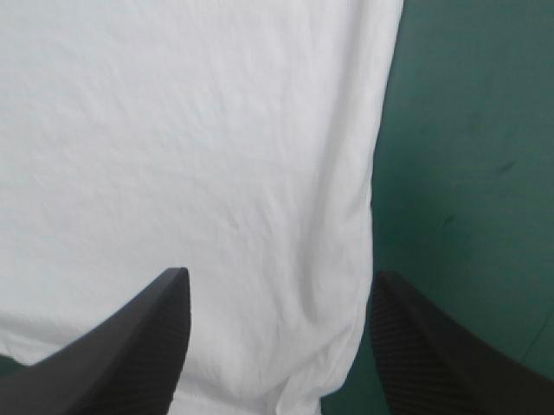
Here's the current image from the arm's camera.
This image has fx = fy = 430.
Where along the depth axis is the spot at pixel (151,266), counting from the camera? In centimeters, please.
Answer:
The camera sees the spot at pixel (151,266) at a depth of 23.5 cm.
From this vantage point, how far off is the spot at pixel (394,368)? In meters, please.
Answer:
Seen from the camera, the spot at pixel (394,368) lies at a depth of 0.102 m.
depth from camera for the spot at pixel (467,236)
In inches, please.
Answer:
Relative to the camera, the spot at pixel (467,236) sits at a depth of 7.7 in.
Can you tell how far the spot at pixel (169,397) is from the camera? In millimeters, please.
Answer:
Relative to the camera, the spot at pixel (169,397) sits at a depth of 105 mm.
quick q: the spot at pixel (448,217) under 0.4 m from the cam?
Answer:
yes
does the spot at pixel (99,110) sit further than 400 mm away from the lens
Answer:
no
